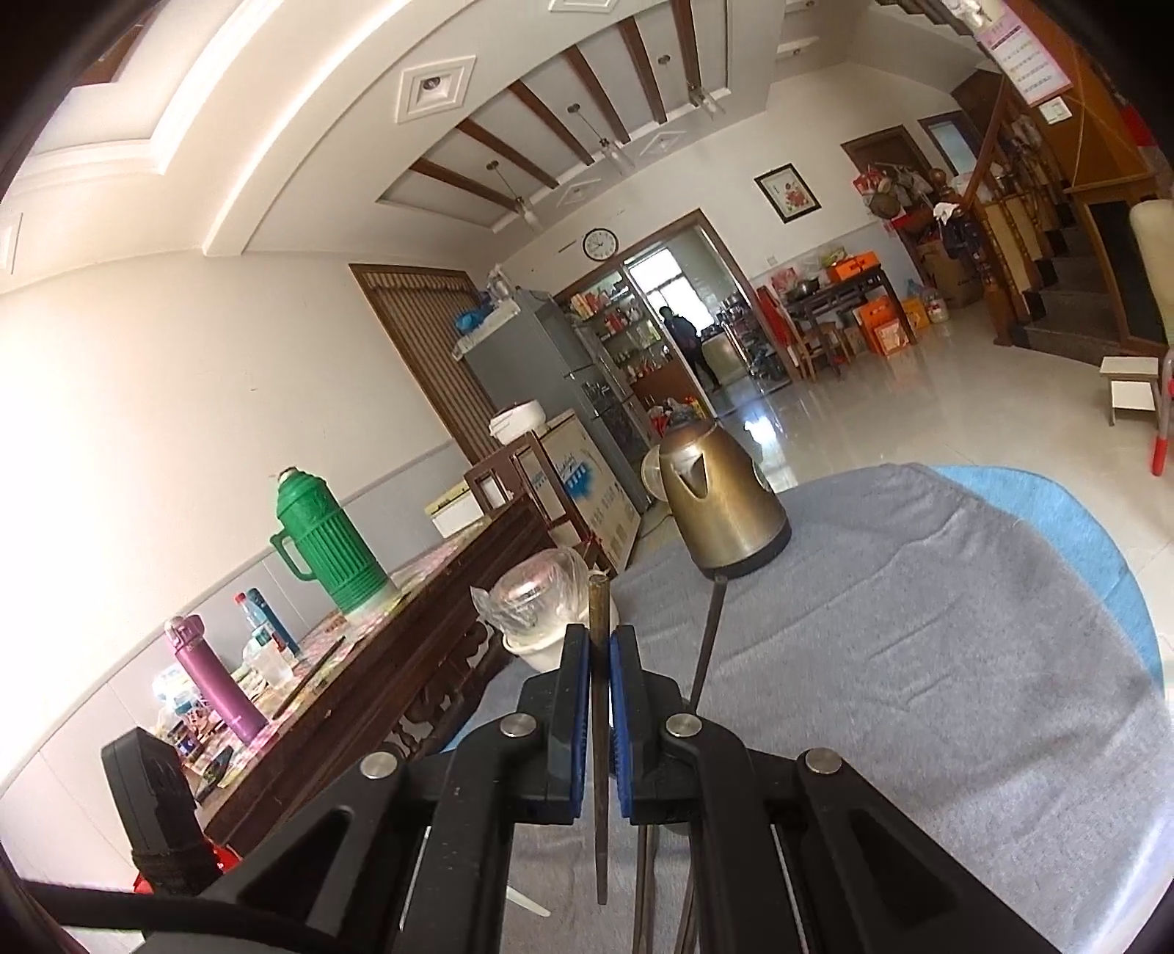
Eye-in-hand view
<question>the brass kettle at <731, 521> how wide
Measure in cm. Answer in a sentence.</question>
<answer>To fit around the brass kettle at <731, 521>, the fingers should spread 13.5 centimeters.</answer>
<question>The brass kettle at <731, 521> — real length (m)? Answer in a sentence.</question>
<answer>Based on the photo, the length of the brass kettle at <731, 521> is estimated at 0.220 meters.</answer>
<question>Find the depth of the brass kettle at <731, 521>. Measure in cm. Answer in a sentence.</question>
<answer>In camera coordinates, the brass kettle at <731, 521> has a depth of 58.3 centimeters.</answer>
